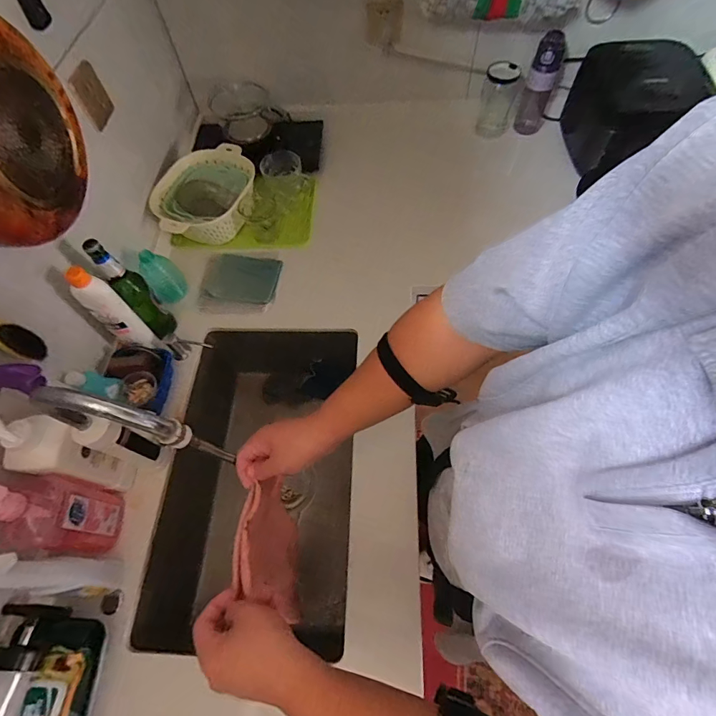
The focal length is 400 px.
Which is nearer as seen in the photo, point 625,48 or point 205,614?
point 205,614

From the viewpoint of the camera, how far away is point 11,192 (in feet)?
1.76

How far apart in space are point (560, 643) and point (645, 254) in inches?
9.48

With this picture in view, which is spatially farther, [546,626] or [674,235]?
[546,626]

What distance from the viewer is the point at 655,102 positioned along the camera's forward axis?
37.29 inches

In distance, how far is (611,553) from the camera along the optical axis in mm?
256

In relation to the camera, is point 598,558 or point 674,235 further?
point 598,558

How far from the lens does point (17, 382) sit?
0.56 meters

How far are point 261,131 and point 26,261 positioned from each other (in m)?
0.73

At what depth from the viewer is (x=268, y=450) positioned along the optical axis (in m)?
0.53

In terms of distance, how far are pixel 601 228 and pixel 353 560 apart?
862mm

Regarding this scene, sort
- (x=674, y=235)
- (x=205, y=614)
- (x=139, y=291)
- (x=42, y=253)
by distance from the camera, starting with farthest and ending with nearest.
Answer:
(x=139, y=291) > (x=42, y=253) > (x=205, y=614) > (x=674, y=235)

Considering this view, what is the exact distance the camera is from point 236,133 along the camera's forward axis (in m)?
1.13

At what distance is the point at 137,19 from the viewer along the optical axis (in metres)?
0.92

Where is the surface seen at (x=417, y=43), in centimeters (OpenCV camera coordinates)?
(15.4, -82.1, 104.2)

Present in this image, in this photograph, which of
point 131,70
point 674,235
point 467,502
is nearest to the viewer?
point 674,235

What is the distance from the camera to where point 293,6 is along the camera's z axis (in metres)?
1.05

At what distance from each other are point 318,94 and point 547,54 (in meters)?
0.66

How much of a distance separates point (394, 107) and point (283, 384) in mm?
907

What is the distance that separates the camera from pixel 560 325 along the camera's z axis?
1.030 feet

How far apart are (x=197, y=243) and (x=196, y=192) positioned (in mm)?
127

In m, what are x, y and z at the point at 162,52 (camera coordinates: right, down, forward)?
(-0.492, -0.768, 1.004)

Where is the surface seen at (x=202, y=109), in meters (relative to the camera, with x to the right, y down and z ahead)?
(-0.441, -0.702, 1.130)
